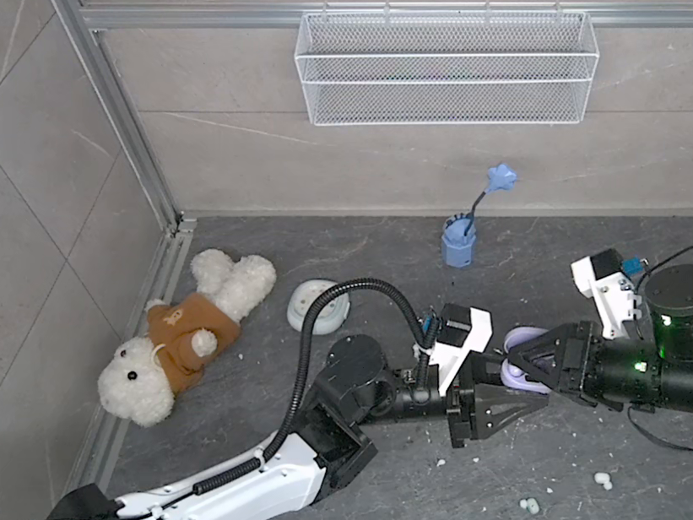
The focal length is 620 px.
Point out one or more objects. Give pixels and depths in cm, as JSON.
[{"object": "blue cup holder", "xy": [460, 230], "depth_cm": 108.8}, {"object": "white plush bear toy", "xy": [232, 288], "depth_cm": 98.6}, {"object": "white wire mesh basket", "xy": [394, 77], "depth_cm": 89.9}]
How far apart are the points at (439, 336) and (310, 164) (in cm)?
68.9
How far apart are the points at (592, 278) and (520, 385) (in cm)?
13.1
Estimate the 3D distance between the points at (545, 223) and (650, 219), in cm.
21.2
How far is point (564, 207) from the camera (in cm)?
125.2
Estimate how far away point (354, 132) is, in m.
1.121
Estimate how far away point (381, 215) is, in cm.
123.6
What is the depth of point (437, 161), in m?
1.173
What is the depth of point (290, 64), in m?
0.872
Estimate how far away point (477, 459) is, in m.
0.911
